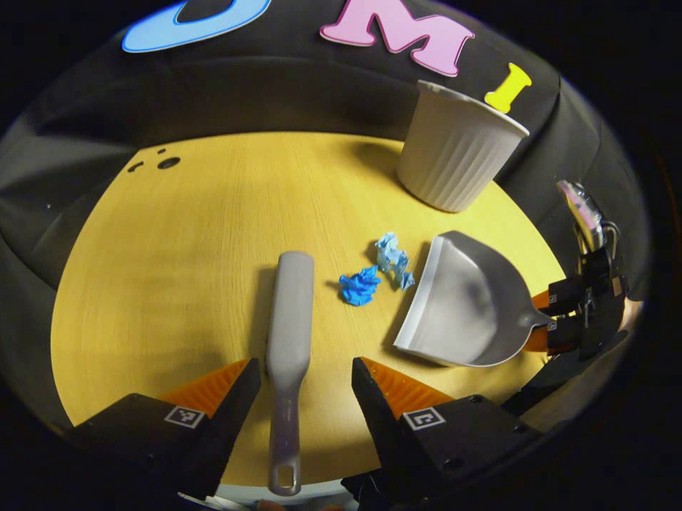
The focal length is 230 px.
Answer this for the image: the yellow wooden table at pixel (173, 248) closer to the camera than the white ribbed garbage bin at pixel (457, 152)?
yes
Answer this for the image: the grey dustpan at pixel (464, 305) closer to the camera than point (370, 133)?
yes
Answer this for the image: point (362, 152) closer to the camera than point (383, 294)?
no
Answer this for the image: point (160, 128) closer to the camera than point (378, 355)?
no
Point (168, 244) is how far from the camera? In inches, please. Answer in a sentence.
The camera's distance to point (168, 244) comes out to 9.7 in.
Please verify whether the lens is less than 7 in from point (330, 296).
no
